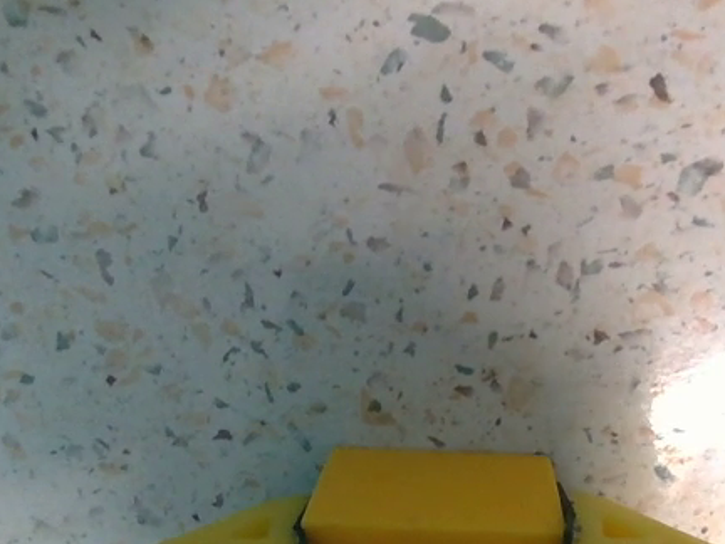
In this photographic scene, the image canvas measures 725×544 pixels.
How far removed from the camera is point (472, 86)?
0.268 feet

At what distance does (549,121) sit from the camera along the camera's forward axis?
0.266 ft

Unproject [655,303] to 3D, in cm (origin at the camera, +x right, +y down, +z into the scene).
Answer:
(3.9, 0.4, 8.4)

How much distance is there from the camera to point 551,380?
88mm

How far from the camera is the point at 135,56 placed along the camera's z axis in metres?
0.09

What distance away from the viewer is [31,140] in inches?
3.64

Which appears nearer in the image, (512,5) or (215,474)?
(512,5)

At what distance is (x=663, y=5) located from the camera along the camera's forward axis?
76 millimetres

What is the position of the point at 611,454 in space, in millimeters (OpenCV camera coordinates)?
(36, 26, 89)

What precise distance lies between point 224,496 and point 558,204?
2.57 inches

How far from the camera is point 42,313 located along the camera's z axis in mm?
98

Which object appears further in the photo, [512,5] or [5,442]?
[5,442]

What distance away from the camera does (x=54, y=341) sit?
99 mm

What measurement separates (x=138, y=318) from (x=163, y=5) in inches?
1.65

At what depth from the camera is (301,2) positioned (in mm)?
83

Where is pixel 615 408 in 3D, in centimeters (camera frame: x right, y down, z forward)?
(3.5, 1.9, 8.8)

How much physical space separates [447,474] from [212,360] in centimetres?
3.7

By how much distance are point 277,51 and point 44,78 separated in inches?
1.24
